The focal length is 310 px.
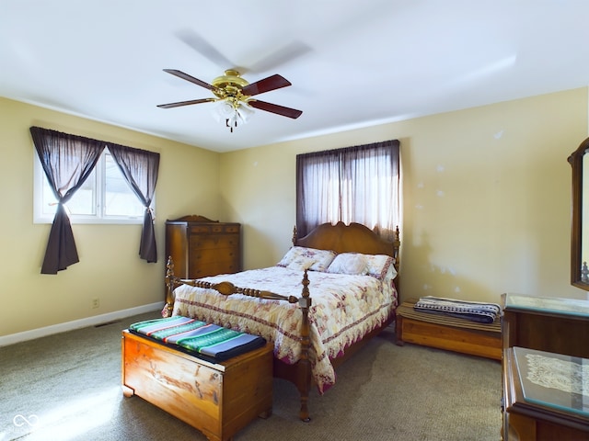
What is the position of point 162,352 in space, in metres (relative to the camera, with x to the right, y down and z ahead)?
(-0.85, 0.85, 1.97)

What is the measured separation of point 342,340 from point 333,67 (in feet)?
7.26

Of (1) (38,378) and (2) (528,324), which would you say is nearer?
(2) (528,324)

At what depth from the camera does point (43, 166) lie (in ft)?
11.0

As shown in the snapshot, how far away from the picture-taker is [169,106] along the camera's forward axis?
260 cm

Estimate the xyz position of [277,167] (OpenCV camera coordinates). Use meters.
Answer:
(-0.27, -0.84, 4.87)

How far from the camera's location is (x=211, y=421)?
1724mm

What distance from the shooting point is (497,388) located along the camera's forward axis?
236 cm

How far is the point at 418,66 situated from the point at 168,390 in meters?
3.00

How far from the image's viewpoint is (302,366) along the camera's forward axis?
2.00 meters

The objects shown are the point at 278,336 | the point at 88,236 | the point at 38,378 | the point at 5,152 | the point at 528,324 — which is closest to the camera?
the point at 528,324

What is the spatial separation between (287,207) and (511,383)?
13.0 ft

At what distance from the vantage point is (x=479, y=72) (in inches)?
102

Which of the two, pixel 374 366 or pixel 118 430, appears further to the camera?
pixel 374 366

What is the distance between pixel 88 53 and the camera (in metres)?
2.32

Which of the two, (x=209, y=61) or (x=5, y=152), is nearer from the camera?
(x=209, y=61)

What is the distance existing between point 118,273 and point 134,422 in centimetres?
259

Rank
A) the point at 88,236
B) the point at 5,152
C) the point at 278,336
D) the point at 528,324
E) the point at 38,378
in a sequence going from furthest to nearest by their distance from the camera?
the point at 88,236 > the point at 5,152 > the point at 38,378 > the point at 278,336 > the point at 528,324

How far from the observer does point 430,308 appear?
3.12 metres

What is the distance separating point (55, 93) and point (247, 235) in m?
3.06

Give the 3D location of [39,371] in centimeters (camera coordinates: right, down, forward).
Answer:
(-215, 128, 259)

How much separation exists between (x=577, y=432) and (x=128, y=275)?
4.55m

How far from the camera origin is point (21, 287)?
328 centimetres
